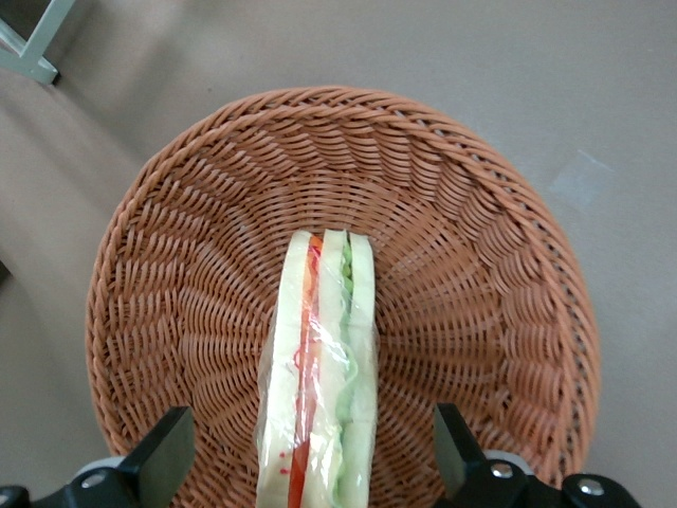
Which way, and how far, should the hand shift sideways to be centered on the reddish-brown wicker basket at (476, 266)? 9.3 centimetres to the right, approximately.
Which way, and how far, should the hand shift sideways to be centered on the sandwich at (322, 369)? 0.3 centimetres to the right, approximately.
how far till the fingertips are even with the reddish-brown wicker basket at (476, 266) Around 8.9 centimetres to go.
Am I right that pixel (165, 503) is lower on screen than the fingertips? Yes.
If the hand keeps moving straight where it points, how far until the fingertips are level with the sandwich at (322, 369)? About 2.4 centimetres along the axis.
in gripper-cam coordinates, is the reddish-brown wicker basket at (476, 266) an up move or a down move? I'd say up.
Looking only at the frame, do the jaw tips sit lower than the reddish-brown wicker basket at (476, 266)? Yes.
